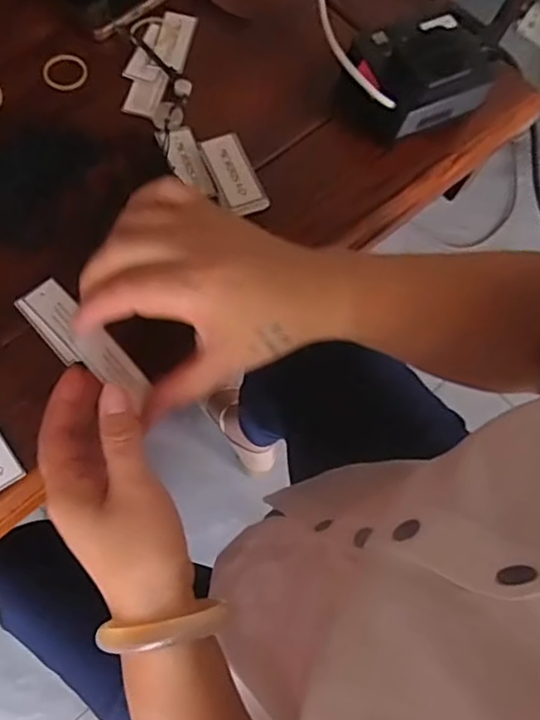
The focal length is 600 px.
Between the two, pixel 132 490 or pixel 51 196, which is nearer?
pixel 132 490

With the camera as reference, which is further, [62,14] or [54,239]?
[62,14]

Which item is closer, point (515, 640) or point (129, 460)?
point (515, 640)

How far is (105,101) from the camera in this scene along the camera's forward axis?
0.456 meters

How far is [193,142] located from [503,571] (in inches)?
13.67

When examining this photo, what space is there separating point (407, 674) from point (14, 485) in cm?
23.4

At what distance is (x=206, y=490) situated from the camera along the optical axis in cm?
107.1

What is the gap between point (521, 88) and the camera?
530 millimetres

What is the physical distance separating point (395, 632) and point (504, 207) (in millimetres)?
1304

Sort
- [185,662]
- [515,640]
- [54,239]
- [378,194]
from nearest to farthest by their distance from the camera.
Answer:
[515,640] < [185,662] < [54,239] < [378,194]

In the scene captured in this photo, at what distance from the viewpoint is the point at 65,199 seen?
41.7cm

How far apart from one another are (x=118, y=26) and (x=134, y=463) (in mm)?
368

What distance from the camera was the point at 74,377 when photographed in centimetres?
31.5

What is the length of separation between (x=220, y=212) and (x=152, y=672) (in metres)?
0.235

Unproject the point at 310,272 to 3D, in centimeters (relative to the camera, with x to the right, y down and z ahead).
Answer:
(1.6, -4.2, 32.7)

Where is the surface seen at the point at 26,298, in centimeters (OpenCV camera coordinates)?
(-16.0, -3.9, 37.6)

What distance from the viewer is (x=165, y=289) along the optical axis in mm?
295

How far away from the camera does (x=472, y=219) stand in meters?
1.409

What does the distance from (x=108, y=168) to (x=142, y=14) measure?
14.3 cm

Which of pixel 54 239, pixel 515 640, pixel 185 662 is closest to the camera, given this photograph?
pixel 515 640

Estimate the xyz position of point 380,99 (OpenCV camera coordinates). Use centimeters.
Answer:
(6.7, -17.0, 45.4)

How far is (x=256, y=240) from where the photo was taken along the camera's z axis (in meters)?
0.325

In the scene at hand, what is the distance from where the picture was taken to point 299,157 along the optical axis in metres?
0.458
